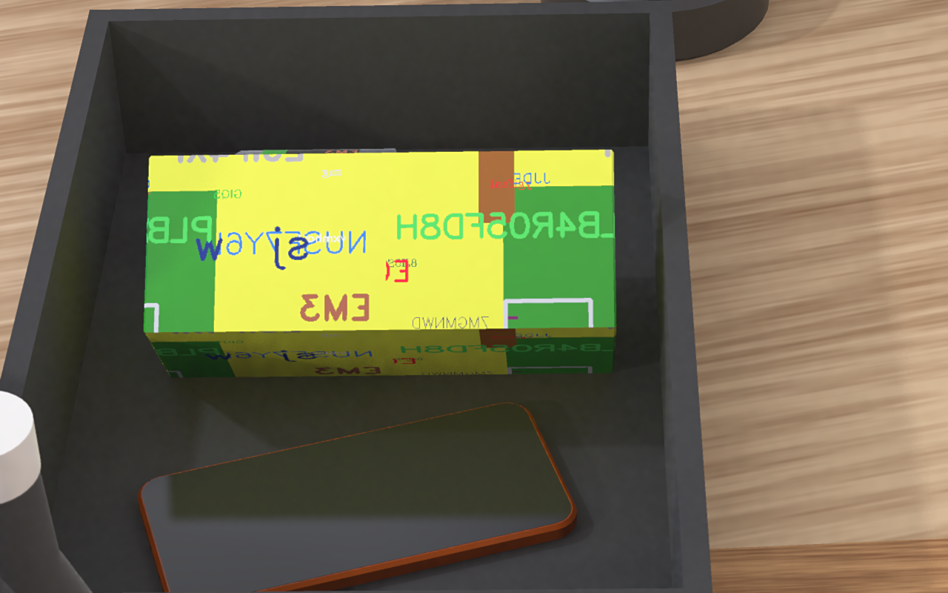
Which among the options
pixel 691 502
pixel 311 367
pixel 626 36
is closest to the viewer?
pixel 691 502

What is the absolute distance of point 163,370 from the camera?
1129mm

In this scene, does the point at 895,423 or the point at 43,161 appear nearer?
the point at 895,423

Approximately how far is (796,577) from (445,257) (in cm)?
18.3

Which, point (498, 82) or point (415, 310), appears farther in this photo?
point (498, 82)

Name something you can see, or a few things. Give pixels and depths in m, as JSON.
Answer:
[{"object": "box", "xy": [381, 264], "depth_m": 1.060}]

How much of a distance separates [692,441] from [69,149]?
31.3 cm

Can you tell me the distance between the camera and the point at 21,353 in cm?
102.6

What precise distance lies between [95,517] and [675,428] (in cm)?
23.7

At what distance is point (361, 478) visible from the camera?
106.0cm

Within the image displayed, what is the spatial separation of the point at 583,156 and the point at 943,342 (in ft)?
0.595

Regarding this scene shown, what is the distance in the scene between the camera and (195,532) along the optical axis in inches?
40.90

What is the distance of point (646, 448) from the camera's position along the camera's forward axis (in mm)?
1081

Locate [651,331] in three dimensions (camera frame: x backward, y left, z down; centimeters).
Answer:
(-113.9, -7.4, 1.5)

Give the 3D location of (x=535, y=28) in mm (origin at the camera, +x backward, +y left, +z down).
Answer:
(-1206, -27, -119)

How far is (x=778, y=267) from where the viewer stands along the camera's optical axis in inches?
46.29

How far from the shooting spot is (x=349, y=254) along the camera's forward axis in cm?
106.2

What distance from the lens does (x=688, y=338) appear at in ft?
3.350
